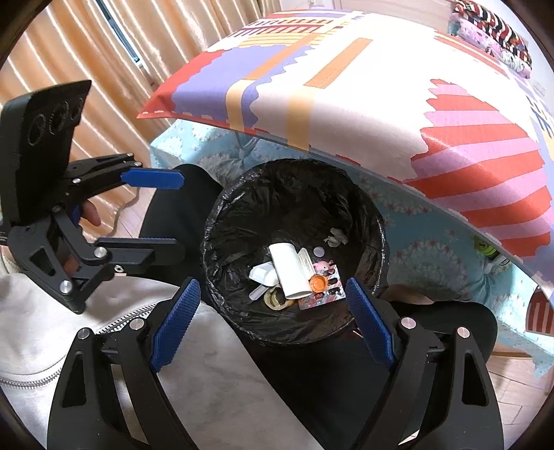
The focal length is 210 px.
(1) Point [245, 208] or point [317, 185]: which one is farther away from the camera?
Solution: point [245, 208]
(2) Where along the depth axis is the white roll, counting from the camera? Measure in centimetres. No need to be exact.
Solution: 34
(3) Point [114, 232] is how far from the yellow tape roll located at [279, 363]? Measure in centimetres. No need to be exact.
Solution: Not in this picture.
(4) Which one is more distant from the lens: point [321, 102] or point [232, 315]?
Solution: point [232, 315]
